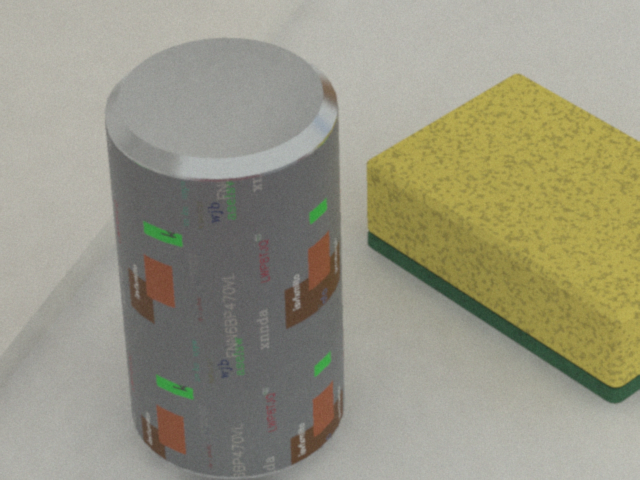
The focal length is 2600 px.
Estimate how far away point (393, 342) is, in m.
0.834
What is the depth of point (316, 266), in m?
0.745
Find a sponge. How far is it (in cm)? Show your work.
Position in the image: (523, 226)
Opposite edges: (476, 316), (603, 121)
Size in the image = √((603 - 476)² + (316 - 121)²) = 233 px
Real size ≈ 8.0 cm
Depth = focal length · real size / size in the image = 2600 · 8.0 / 233 = 89.3 cm
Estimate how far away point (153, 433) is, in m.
0.784
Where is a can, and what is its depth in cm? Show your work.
Position in the image: (229, 254)
Opposite edges: (118, 260), (341, 256)
Size in the image = √((341 - 118)² + (260 - 256)²) = 223 px
Real size ≈ 6.5 cm
Depth = focal length · real size / size in the image = 2600 · 6.5 / 223 = 75.8 cm
